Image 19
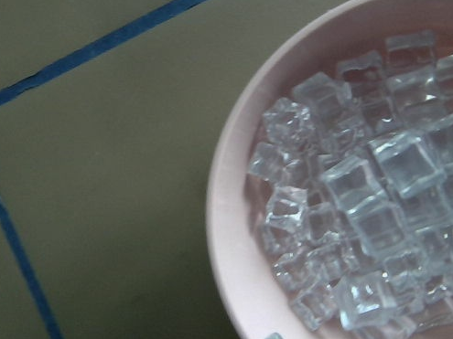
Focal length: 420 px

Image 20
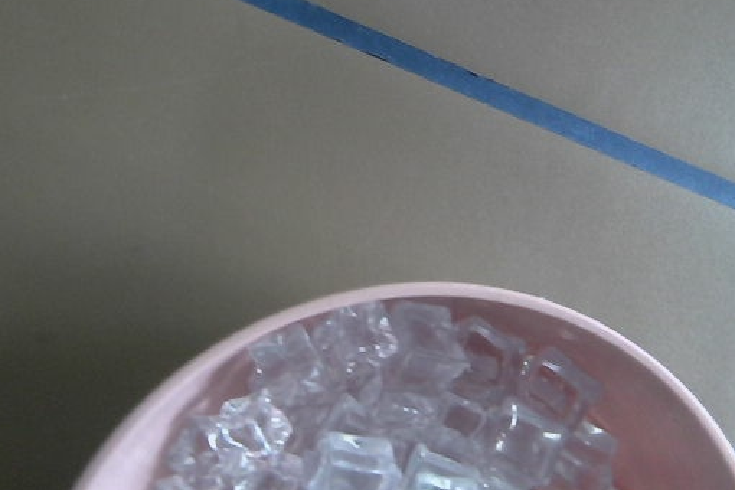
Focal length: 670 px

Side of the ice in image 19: right.
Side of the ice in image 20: right.
